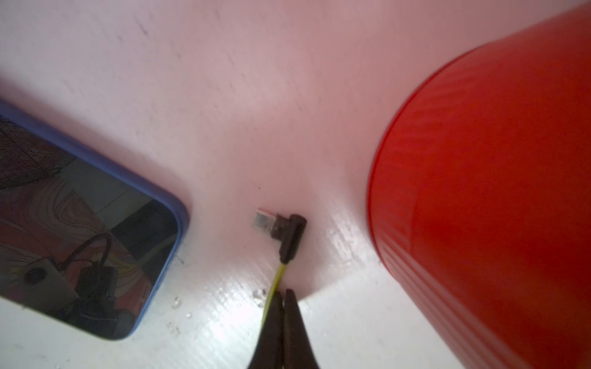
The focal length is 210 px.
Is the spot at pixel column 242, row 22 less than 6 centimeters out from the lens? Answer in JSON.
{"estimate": false}

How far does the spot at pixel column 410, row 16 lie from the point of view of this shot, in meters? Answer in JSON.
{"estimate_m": 0.075}

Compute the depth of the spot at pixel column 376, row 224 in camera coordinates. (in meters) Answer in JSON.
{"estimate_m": 0.085}

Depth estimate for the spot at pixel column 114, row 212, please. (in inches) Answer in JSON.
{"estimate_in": 3.3}

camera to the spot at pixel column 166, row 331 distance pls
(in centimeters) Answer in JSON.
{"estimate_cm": 10.3}

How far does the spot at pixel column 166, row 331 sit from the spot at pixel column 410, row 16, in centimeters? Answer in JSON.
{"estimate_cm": 16.6}

